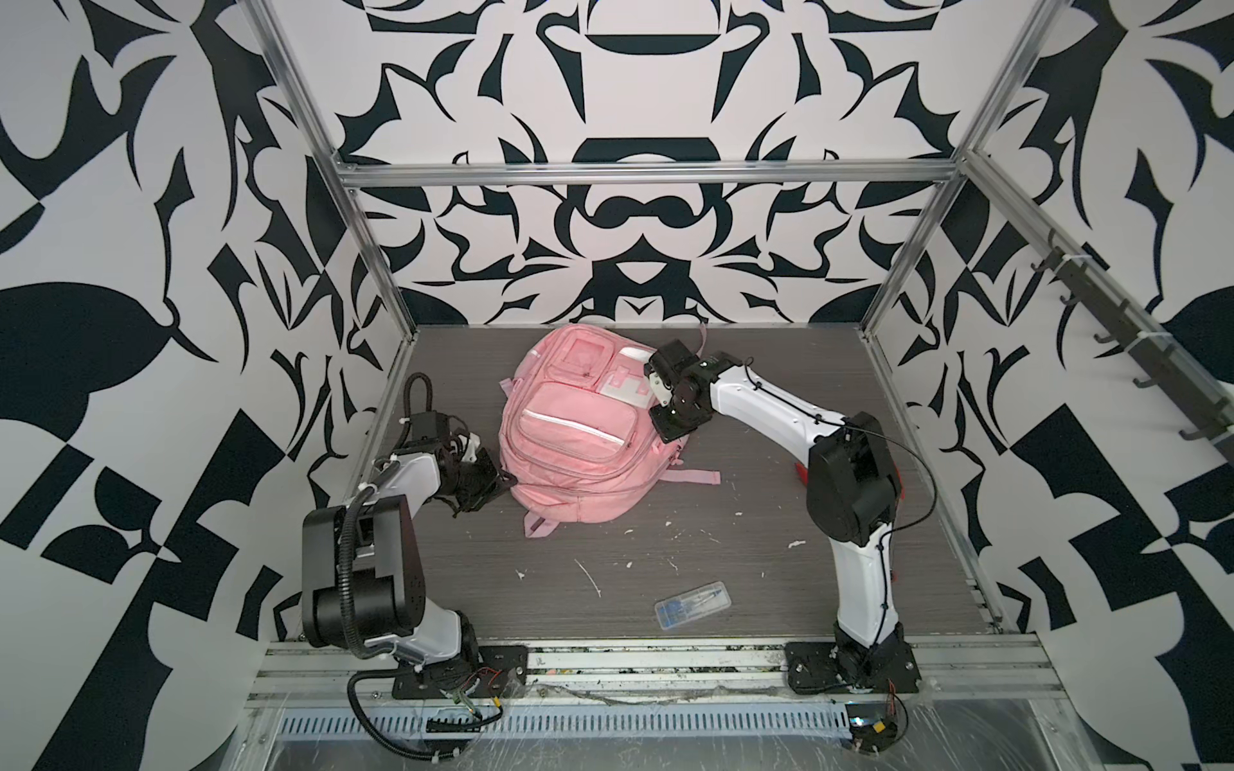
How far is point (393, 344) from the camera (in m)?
1.266
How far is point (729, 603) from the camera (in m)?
0.811
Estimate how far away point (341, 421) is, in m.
1.010
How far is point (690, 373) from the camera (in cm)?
71.1
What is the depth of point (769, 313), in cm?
126.8
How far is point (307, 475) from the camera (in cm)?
89.7
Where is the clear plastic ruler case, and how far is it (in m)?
(671, 612), 0.799 m
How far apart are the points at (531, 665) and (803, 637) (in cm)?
44.0
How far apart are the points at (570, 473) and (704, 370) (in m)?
0.338
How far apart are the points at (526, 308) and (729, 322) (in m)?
0.530
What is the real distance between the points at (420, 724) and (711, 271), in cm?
102.8
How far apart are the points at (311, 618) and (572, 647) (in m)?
0.459
